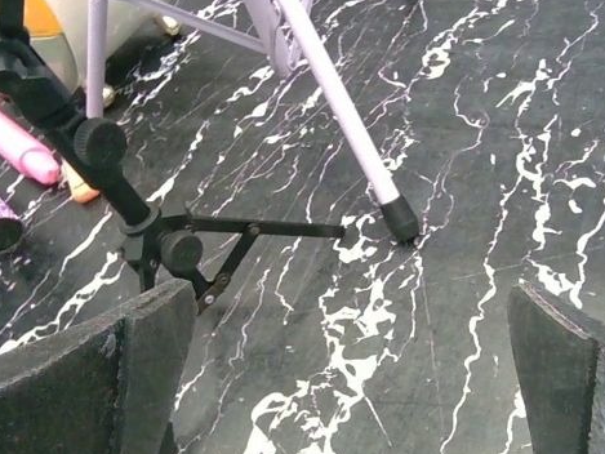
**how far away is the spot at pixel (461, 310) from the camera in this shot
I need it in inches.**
12.1 inches

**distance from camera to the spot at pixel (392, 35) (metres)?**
0.517 metres

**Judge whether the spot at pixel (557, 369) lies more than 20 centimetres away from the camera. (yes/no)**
no

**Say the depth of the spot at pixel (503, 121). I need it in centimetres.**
39.2 centimetres

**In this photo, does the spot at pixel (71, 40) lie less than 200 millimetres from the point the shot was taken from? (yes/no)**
no

